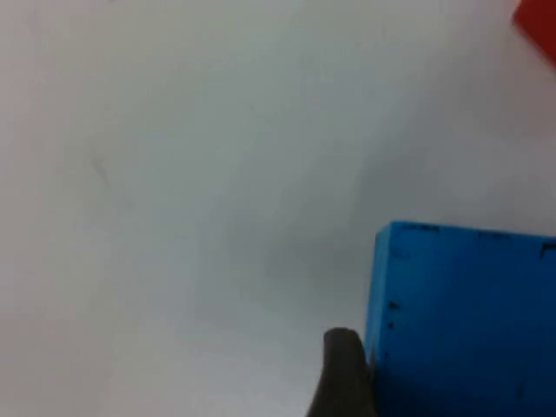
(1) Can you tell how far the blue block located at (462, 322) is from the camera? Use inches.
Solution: Around 4.0in
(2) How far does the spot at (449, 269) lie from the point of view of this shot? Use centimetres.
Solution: Around 10.3cm
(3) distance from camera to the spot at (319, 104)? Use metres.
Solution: Around 0.191m
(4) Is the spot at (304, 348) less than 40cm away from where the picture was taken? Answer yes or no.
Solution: Yes
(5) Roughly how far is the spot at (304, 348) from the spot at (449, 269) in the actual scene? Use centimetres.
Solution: Around 9.3cm
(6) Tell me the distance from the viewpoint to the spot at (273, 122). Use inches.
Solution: Around 7.6in
